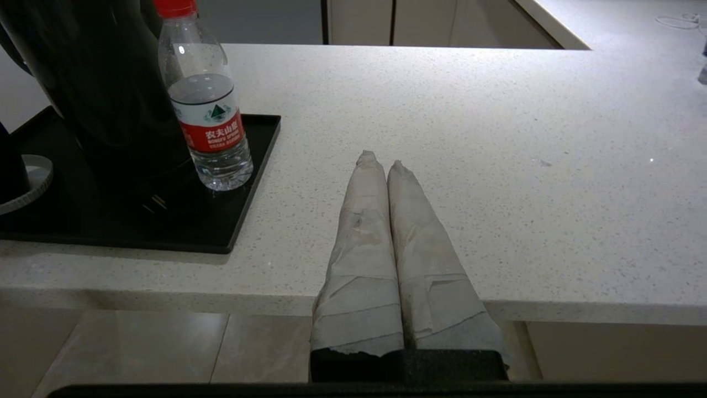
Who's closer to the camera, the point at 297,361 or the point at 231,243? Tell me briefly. The point at 231,243 sits closer.
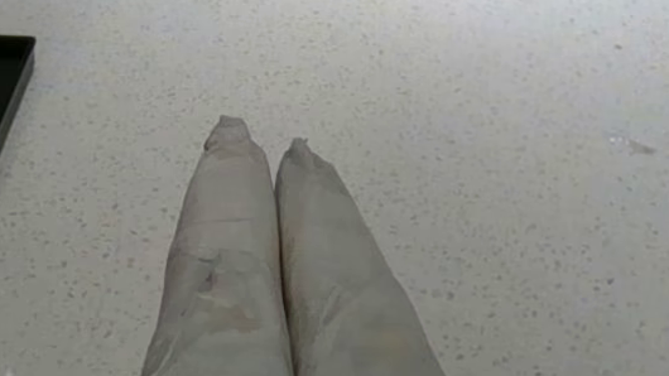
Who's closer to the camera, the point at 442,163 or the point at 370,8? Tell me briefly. The point at 442,163 sits closer.
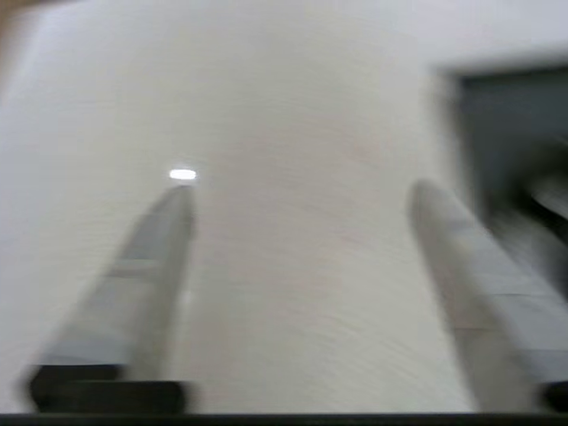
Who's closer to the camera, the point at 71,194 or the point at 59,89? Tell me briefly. The point at 71,194 sits closer.
